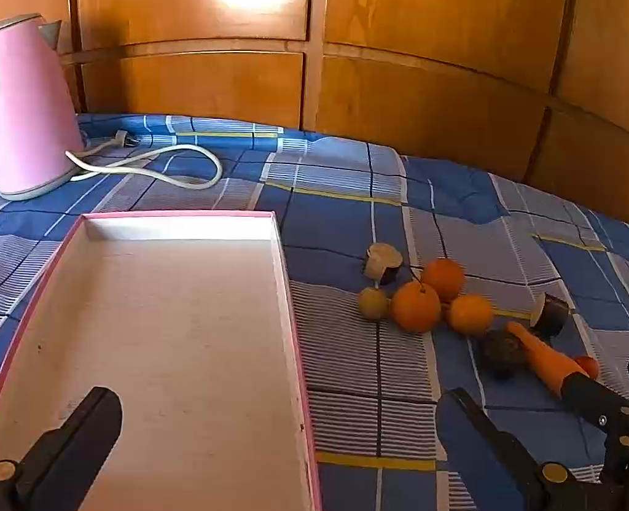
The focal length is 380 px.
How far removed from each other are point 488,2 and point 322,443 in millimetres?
578

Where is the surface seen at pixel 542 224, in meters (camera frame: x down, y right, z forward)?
(-0.048, 0.323, 0.464)

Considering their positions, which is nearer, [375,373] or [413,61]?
[375,373]

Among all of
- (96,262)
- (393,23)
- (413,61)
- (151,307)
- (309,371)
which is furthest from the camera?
(413,61)

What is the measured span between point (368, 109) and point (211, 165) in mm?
248

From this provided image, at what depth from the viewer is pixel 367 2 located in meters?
0.43

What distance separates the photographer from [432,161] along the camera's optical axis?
53.4cm

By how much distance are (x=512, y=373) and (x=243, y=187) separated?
34.1 centimetres

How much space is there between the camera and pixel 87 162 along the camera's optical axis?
46.6cm

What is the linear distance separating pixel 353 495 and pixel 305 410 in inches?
2.31

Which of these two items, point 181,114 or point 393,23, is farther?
point 181,114

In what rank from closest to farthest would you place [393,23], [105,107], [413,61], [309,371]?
1. [309,371]
2. [393,23]
3. [413,61]
4. [105,107]

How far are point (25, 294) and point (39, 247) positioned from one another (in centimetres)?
7.4

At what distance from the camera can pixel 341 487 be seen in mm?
182

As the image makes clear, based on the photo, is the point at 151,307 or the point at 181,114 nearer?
the point at 151,307

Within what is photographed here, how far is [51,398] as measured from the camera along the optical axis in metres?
0.19

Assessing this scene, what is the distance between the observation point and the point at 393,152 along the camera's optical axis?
52.3cm

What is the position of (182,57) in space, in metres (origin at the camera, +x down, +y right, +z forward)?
(-0.302, -0.190, 0.488)

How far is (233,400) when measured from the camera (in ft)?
0.71

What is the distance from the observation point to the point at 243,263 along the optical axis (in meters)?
0.32

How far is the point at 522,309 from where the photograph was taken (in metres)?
0.33

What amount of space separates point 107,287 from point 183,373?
11.2cm

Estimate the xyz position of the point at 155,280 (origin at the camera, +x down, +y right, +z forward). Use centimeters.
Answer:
(2.0, -13.2, 29.3)
